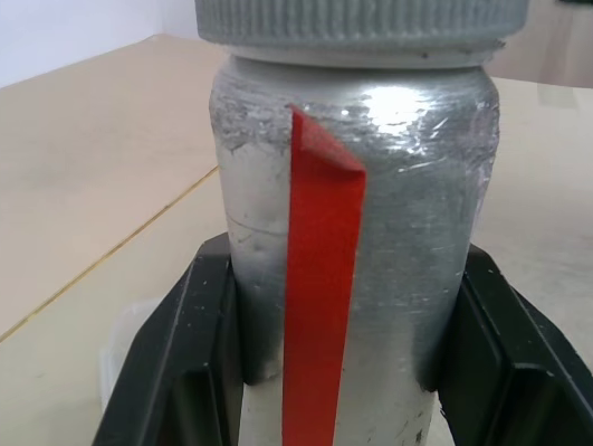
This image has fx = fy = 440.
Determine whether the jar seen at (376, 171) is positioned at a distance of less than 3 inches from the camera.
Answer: yes
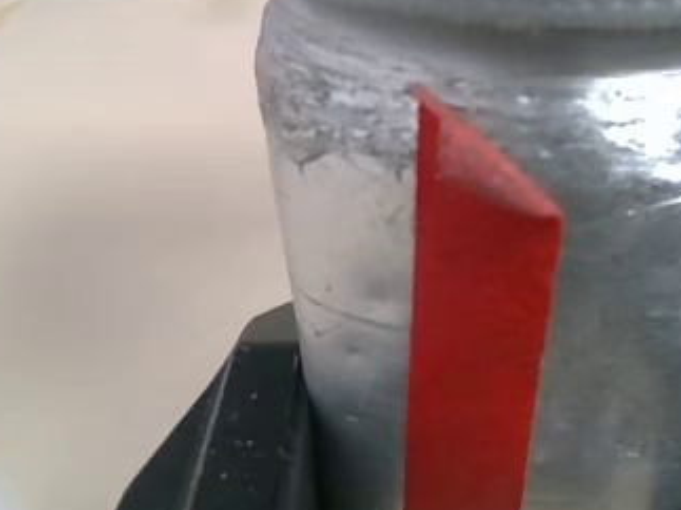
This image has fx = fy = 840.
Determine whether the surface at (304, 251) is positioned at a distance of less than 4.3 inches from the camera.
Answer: yes
